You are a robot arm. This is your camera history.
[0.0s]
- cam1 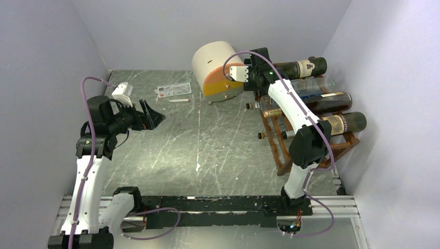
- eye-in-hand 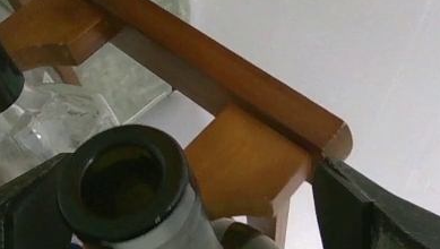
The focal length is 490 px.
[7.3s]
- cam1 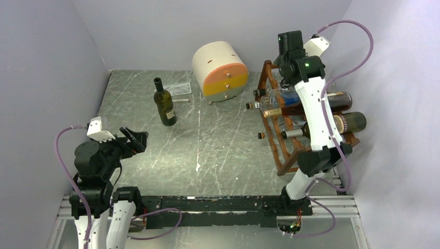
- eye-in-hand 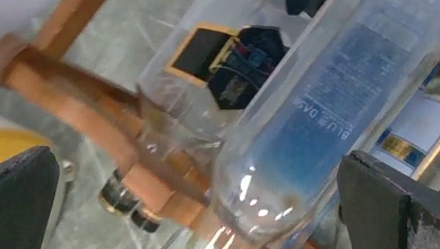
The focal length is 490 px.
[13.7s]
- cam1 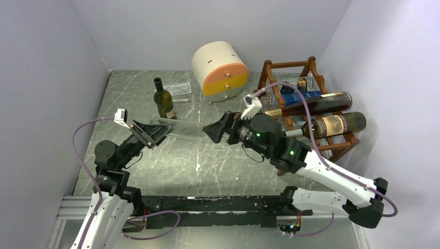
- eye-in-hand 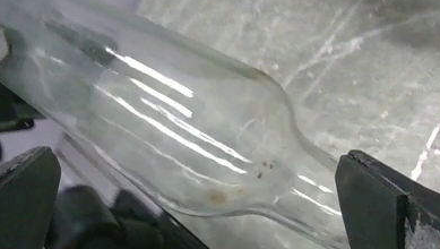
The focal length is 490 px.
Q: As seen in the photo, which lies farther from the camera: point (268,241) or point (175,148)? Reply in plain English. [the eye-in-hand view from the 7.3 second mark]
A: Of point (268,241) and point (175,148), the more remote from the camera is point (175,148).
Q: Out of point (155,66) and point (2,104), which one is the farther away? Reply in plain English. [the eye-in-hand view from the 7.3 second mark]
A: In terms of distance to the camera, between point (155,66) and point (2,104) the larger belongs to point (2,104).
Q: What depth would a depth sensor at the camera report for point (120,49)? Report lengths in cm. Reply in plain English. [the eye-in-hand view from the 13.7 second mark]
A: The distance from the camera to point (120,49) is 21.3 centimeters.
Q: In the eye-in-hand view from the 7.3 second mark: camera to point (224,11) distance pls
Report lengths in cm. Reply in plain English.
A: The distance from the camera to point (224,11) is 32.8 centimeters.
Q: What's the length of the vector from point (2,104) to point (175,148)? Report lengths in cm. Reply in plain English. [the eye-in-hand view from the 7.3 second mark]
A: Point (175,148) lies at a distance from point (2,104) of about 30.8 centimeters.
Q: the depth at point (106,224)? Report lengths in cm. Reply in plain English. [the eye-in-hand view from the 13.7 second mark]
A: Point (106,224) lies at roughly 49.0 centimeters from the camera.
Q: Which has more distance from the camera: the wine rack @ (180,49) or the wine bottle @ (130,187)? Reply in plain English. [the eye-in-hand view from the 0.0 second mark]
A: Between the wine bottle @ (130,187) and the wine rack @ (180,49), the more distant from the lens is the wine rack.
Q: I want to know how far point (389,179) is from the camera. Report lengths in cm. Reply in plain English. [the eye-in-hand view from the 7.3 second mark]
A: The z-distance from the camera to point (389,179) is 11.3 centimeters.
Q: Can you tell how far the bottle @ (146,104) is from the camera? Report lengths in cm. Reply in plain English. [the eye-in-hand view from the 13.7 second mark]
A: The depth of the bottle @ (146,104) is 20.3 centimeters.
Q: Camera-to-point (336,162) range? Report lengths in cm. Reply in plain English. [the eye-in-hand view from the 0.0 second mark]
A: The distance from the camera to point (336,162) is 13.6 centimeters.
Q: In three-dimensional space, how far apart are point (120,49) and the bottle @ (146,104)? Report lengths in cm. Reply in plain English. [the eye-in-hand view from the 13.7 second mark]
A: The Euclidean distance from point (120,49) to the bottle @ (146,104) measures 3.0 centimeters.
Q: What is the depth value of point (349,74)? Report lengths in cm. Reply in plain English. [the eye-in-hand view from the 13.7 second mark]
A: Measured from the camera, point (349,74) is 48.7 centimeters away.
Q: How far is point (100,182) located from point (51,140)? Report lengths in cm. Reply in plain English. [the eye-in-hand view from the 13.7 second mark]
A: The distance separating point (100,182) and point (51,140) is roughly 14.9 centimeters.
